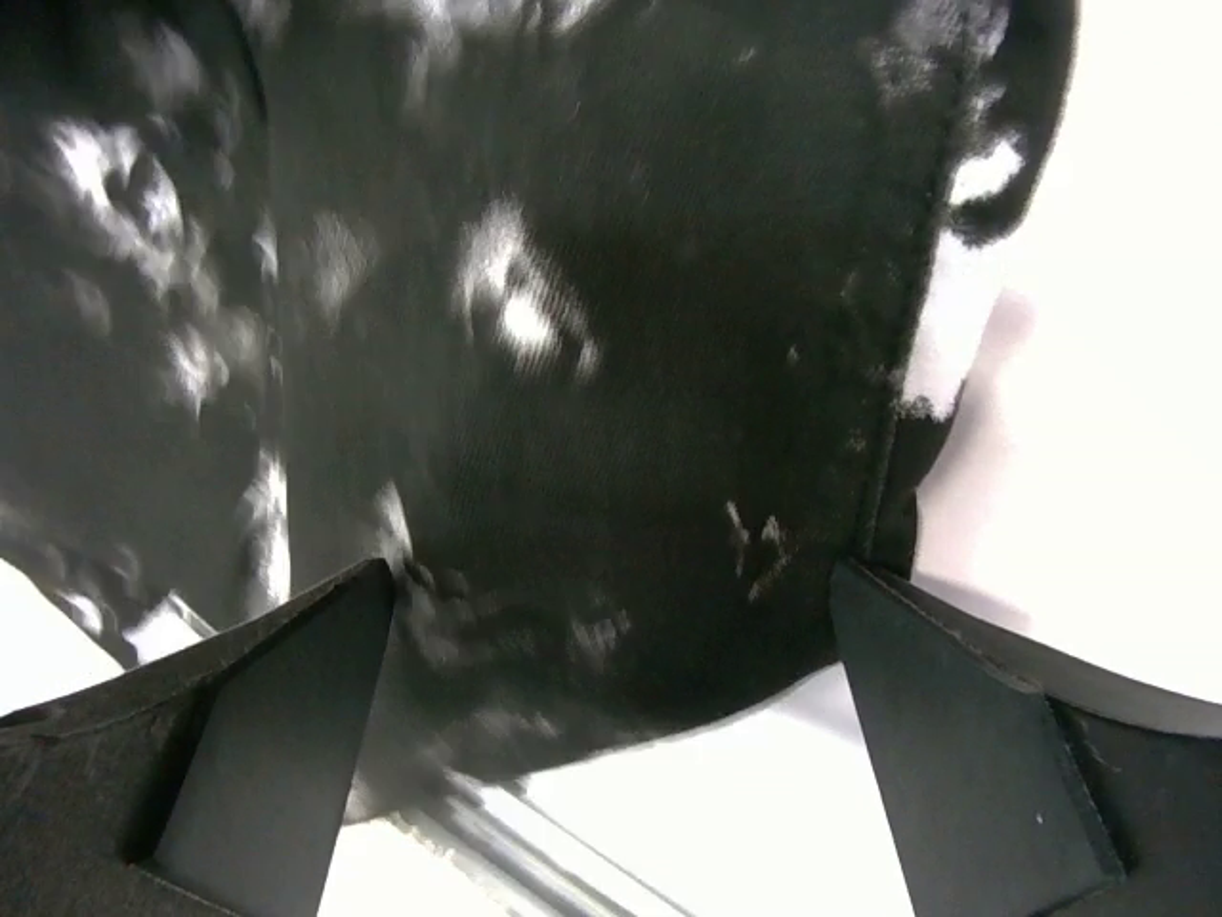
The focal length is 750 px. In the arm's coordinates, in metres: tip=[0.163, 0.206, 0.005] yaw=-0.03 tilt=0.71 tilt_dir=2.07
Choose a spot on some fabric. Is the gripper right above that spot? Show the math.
Fabric: pixel (566, 306)
Spot straight below the gripper: (624, 568)
Offset right in the picture ≈ -0.012 m
Offset up in the picture ≈ 0.053 m
Picture right, in the arm's axes = (cos(yaw), sin(yaw)) = (cos(-0.03), sin(-0.03)) = (1.000, -0.030)
Picture up, in the arm's axes = (-sin(yaw), cos(yaw)) = (0.030, 1.000)
Move = offset right × picture right + offset up × picture up = -0.012 × (1.000, -0.030) + 0.053 × (0.030, 1.000) = (-0.010, 0.053) m
Target = tip + move = (0.163, 0.206) + (-0.010, 0.053) = (0.153, 0.259) m
Distance to move = √((-0.010)² + 0.053²) = 0.054 m
Lined up (within 0.02 m)? 0.054 ≥ 0.02, so no
